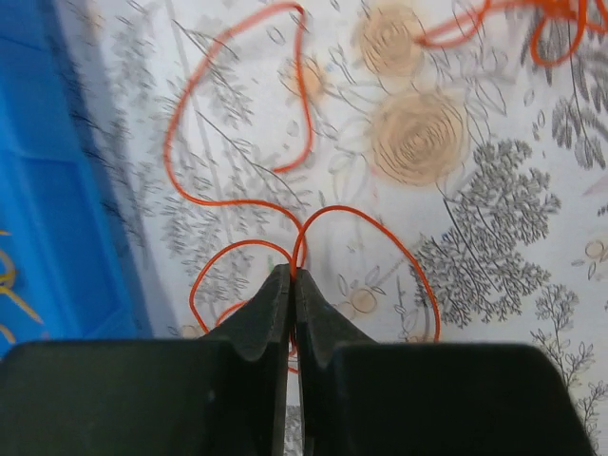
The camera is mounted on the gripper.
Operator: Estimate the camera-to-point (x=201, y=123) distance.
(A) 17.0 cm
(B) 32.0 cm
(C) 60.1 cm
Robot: A
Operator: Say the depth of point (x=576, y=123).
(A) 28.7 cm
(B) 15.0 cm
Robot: B
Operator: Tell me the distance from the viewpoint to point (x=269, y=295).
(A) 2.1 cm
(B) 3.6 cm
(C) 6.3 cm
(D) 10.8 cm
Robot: D
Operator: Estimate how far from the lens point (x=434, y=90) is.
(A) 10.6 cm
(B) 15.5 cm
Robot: B
